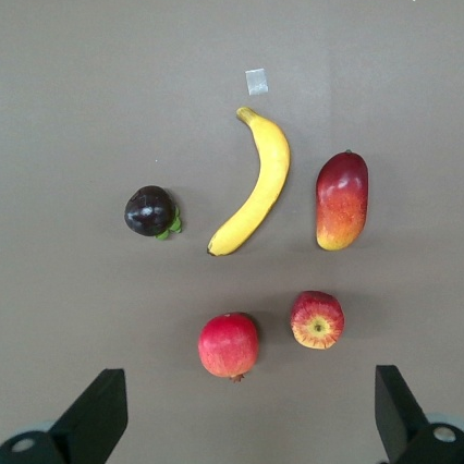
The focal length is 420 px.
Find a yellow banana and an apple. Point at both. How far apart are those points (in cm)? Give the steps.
Yellow banana: pixel (231, 234), depth ≈ 52.3 cm
Apple: pixel (316, 310), depth ≈ 51.2 cm
Difference across the image ≈ 13.9 cm
Depth difference = 52.3 − 51.2 = 1.1 cm
Straight-line distance = √(difference across the image² + depth difference²) = √(13.9² + 1.1²) = 13.9 cm
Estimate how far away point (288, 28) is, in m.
0.518
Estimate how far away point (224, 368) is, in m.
0.518
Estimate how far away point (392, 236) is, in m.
0.554
